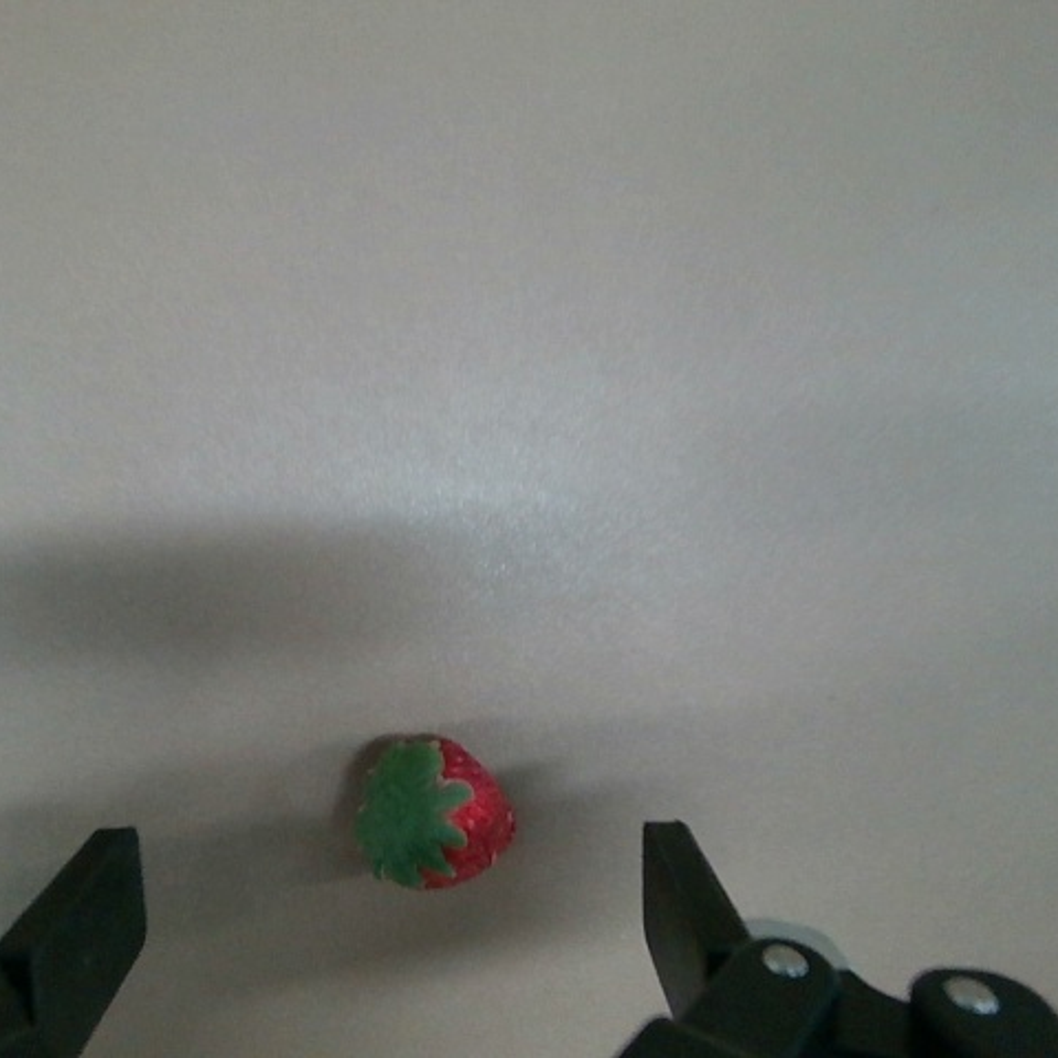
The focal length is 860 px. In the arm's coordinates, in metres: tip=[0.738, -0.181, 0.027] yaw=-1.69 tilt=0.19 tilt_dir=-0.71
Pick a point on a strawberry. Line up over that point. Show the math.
Strawberry: pixel (433, 816)
Where the gripper would land: (391, 821)
Gap right in the image ≈ 0.008 m
Gap up in the image ≈ 0.001 m
Image right, in the arm's axes = (cos(yaw), sin(yaw)) = (cos(-1.69), sin(-1.69)) = (-0.119, -0.993)
Image up, in the arm's axes = (-sin(yaw), cos(yaw)) = (0.993, -0.119)
Move = gap right * image right + gap up * image up = 0.008 * (-0.119, -0.993) + 0.001 * (0.993, -0.119) = (0.000, -0.008) m
Goal = tip + move = (0.738, -0.181) + (0.000, -0.008) = (0.738, -0.189) m
Length of the move = sqrt(0.000^2 + (-0.008)^2) = 0.008 m
Lined up before the move (within 0.02 m)? 0.008 < 0.02, so yes
